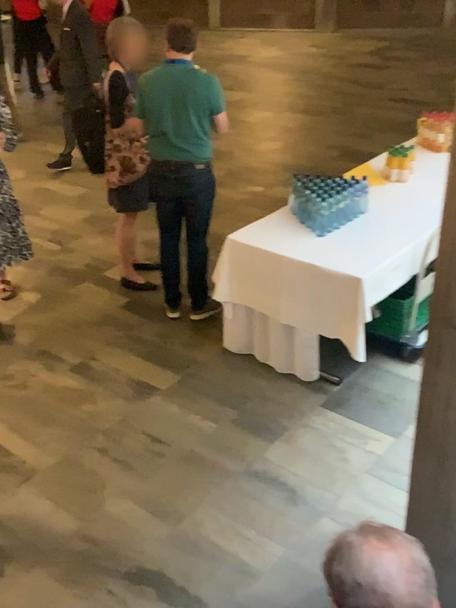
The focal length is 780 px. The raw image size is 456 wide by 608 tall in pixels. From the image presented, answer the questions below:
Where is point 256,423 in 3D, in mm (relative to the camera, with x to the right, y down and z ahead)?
(145, 616, 3983)

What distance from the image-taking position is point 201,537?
329cm

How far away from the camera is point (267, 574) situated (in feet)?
10.2

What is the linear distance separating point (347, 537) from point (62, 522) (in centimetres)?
228

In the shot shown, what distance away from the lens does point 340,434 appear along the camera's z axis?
3.90 m

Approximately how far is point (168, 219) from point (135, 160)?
402 millimetres

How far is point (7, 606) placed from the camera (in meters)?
2.99

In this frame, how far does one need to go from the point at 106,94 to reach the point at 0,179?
0.84 metres

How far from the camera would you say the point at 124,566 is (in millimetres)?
3162

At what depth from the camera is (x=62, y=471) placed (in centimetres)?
368

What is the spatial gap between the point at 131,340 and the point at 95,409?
0.72 m

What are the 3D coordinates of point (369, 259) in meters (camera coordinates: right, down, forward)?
(0.72, -0.23, 3.99)

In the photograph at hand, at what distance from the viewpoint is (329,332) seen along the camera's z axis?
13.3 ft

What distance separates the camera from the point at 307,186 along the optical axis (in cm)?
437

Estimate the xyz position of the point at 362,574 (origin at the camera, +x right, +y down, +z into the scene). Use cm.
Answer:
(23, 45, 131)

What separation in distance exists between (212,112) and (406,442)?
207 centimetres

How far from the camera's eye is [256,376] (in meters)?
4.36
